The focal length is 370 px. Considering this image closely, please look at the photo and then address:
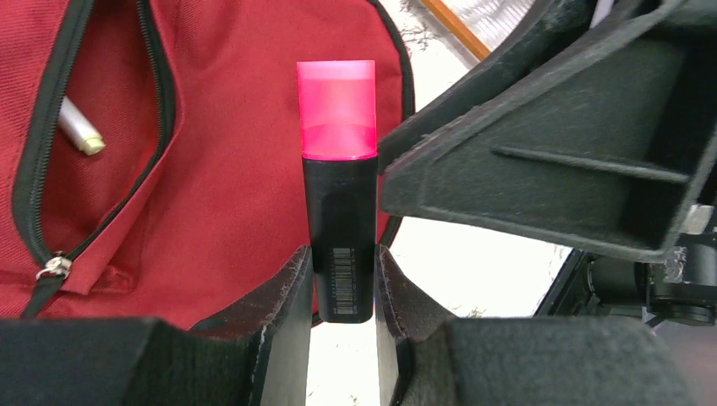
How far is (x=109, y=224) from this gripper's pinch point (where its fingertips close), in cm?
12.7

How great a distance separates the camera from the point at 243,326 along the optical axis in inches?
2.75

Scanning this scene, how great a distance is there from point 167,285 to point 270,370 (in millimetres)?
185

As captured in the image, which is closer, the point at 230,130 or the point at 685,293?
the point at 230,130

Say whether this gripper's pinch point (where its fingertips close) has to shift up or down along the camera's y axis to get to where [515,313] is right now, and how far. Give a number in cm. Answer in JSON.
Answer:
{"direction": "down", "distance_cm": 9.9}

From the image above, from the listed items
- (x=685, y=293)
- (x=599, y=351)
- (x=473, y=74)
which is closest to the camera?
(x=599, y=351)

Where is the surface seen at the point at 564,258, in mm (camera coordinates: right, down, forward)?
(249, 63, 449)

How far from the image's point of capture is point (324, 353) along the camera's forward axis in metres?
0.31

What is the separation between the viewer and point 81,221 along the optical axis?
0.703ft

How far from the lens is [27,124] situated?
14.9 centimetres

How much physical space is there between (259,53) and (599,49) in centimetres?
24.8

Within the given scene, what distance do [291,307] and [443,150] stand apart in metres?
0.06

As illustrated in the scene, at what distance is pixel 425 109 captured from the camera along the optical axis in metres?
0.14

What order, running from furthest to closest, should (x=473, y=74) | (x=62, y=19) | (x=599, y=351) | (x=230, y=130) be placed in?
(x=230, y=130) → (x=62, y=19) → (x=473, y=74) → (x=599, y=351)

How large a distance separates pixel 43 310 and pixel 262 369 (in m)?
0.20

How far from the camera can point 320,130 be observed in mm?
120

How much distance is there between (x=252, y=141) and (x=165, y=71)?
77 millimetres

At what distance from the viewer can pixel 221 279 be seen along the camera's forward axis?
23.2cm

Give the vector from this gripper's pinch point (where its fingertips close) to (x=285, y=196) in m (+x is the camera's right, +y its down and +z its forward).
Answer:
(-0.050, -0.027, 0.122)

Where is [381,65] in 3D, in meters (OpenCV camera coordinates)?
(0.015, -0.108, 0.278)

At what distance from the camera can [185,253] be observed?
0.760 feet

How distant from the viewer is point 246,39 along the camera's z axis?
27.8cm

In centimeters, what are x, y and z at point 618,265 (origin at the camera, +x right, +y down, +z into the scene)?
(29.7, 6.7, 42.0)

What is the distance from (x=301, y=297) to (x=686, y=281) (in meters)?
0.40

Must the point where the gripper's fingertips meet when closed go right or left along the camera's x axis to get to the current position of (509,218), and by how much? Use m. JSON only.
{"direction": "right", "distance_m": 0.052}

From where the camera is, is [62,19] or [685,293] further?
[685,293]
